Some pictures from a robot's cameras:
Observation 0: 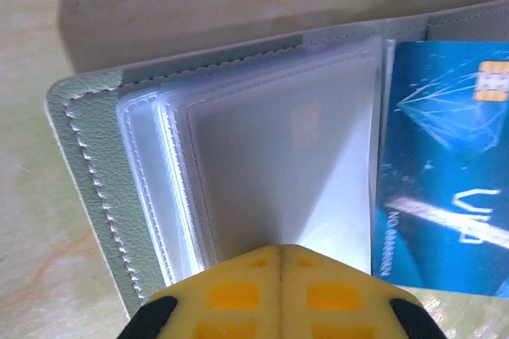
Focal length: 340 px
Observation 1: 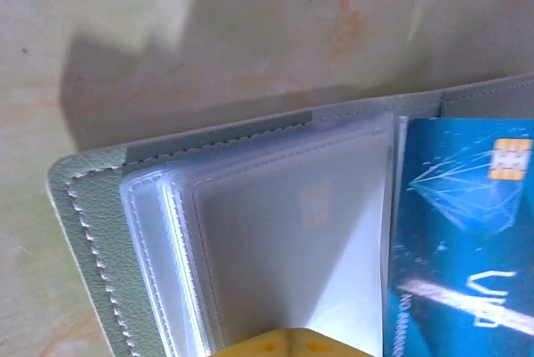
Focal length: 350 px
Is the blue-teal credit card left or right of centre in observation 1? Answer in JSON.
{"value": "right"}
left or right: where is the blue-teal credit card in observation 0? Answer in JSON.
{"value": "right"}
